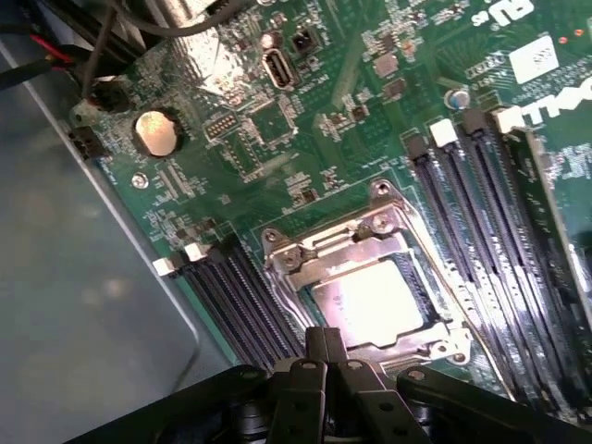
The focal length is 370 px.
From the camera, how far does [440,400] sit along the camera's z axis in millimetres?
90

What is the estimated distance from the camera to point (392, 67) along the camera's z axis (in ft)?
0.448

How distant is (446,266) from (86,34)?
19.0cm

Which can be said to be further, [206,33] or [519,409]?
[206,33]

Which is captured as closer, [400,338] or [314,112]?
[314,112]

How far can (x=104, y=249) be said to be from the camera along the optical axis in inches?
6.63

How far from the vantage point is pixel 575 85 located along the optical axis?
12.8cm

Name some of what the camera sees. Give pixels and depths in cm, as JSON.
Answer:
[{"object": "cpu", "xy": [370, 302], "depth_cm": 16.9}, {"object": "metal-framed socket", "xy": [293, 258], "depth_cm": 17.0}, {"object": "green motherboard", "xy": [251, 157], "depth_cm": 16.3}]

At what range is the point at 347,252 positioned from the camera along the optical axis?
0.533ft

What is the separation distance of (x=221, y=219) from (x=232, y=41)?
0.259ft

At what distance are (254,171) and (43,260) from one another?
0.092 metres

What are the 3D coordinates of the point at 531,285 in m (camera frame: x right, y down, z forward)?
(0.101, 0.025, 0.154)

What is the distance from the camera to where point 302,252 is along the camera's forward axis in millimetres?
170

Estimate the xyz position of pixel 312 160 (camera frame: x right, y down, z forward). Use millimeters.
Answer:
(7, -28, 158)

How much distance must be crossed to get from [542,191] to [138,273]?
0.571 feet

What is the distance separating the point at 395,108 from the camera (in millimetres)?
143

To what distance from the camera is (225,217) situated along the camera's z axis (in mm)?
177

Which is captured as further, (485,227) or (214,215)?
(214,215)
